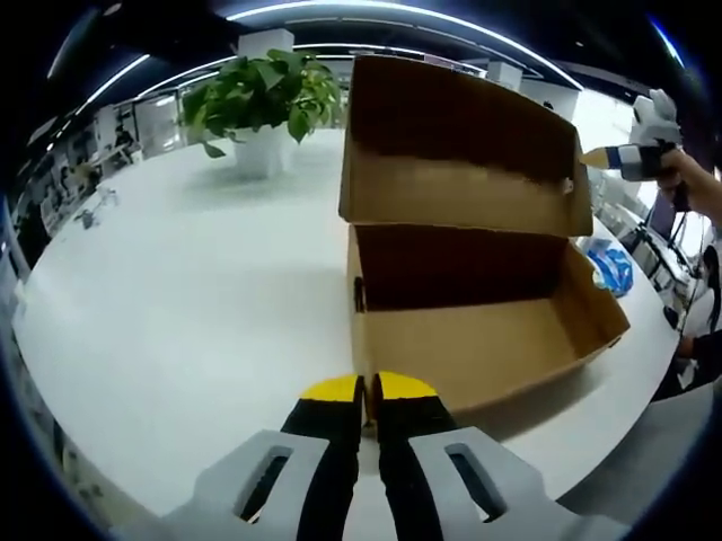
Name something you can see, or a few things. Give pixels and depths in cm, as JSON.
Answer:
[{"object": "white table", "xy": [191, 294], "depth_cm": 23.3}, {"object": "lid", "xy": [457, 147], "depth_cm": 20.3}]

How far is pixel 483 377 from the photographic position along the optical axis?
0.181m

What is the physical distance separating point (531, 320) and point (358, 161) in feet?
0.839

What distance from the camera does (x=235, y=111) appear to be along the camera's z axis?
1.006ft

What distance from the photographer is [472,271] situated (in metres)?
0.236

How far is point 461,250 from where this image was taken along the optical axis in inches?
8.75

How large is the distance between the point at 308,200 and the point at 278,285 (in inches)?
8.12

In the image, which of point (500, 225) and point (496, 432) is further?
point (500, 225)

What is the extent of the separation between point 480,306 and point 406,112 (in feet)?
0.694

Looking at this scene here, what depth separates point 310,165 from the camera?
543 mm

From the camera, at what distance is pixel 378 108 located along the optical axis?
179 millimetres

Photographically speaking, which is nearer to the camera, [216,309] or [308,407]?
[308,407]

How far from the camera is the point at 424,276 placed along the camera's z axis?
23.3cm

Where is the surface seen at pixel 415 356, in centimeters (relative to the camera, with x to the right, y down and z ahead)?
(4.0, 7.8, 19.7)

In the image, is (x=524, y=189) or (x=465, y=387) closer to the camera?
(x=465, y=387)

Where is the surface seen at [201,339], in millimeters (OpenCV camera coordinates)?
(-176, 74, 195)

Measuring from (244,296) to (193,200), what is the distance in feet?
1.127

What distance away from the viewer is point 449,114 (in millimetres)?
185
